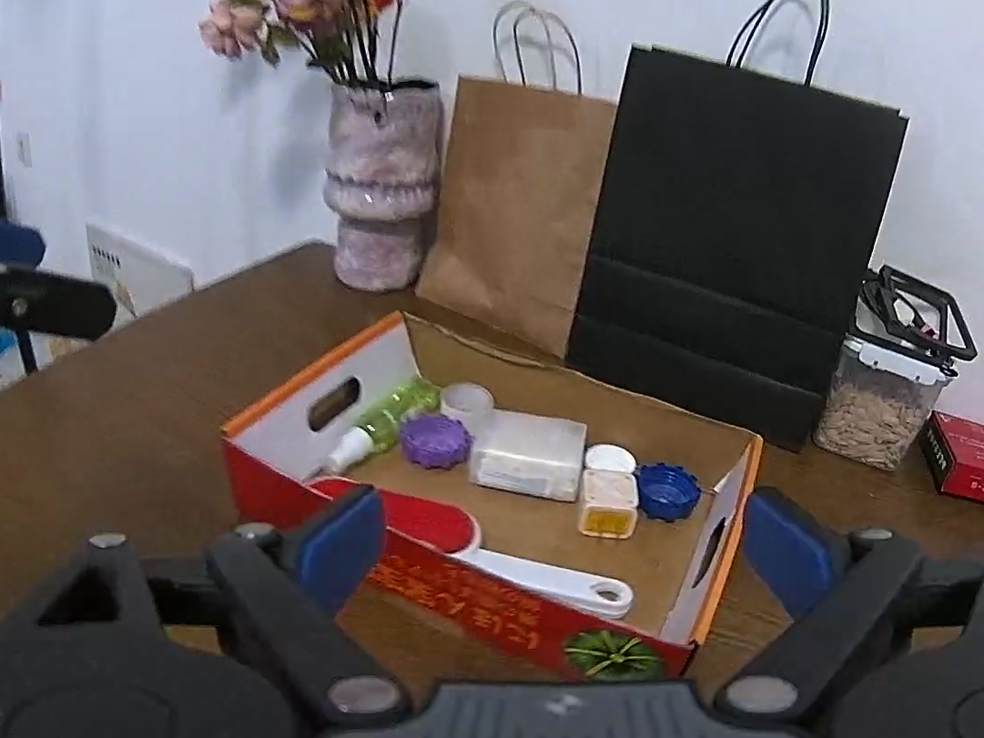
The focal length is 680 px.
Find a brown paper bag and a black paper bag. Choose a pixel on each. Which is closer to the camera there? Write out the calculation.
Brown paper bag: at (526, 149), depth ≈ 68.1 cm
Black paper bag: at (744, 195), depth ≈ 56.0 cm
Depths: 56.0 < 68.1
Answer: black paper bag
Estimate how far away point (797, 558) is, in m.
0.108
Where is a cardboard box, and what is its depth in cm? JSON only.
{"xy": [971, 458], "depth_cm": 56.9}
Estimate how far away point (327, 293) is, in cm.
75.8
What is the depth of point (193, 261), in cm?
108.6
